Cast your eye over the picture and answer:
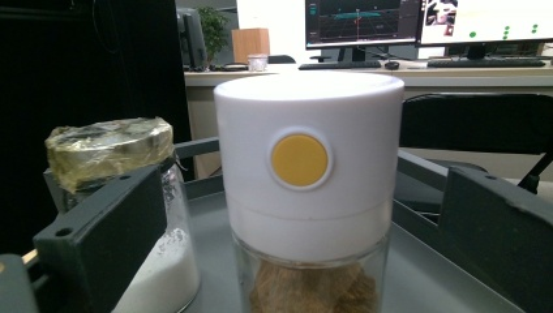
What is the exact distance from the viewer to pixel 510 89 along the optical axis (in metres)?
1.176

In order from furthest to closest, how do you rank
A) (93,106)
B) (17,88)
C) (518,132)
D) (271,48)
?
1. (271,48)
2. (93,106)
3. (17,88)
4. (518,132)

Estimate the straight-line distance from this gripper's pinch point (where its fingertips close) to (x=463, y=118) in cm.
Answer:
79.2

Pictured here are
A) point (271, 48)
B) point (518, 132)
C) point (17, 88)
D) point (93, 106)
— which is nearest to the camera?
point (518, 132)

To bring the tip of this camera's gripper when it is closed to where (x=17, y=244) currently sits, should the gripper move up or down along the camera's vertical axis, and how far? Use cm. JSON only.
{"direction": "down", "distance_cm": 34.9}

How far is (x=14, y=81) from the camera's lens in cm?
109.5

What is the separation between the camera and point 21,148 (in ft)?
3.688

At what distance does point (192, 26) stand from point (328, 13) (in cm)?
99.3

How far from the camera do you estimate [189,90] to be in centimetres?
170.8

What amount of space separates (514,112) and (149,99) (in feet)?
4.845

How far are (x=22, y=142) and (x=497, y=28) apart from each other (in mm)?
2129

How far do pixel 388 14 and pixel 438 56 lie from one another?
14.80 inches

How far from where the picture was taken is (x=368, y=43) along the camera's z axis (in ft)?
5.234

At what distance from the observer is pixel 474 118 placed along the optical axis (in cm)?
73.2

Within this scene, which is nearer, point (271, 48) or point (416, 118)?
point (416, 118)

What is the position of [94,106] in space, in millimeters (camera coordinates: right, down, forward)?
(-904, -249, 1403)

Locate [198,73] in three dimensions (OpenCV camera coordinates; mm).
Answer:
(-452, -484, 1658)

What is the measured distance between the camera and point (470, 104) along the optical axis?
71.8 centimetres

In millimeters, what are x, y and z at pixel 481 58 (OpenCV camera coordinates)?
(1046, -500, 1431)

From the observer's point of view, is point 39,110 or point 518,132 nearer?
point 518,132

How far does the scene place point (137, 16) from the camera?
1.342m

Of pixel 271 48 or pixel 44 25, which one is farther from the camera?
pixel 271 48

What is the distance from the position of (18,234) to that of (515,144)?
5.758 ft

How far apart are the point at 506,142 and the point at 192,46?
193.4cm

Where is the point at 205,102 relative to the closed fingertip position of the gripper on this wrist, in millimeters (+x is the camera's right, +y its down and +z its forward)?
(-432, -330, 1588)

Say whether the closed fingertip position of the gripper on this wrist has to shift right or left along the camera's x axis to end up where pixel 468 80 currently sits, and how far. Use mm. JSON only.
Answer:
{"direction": "right", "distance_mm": 823}

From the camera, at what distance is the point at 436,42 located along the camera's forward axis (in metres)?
1.445
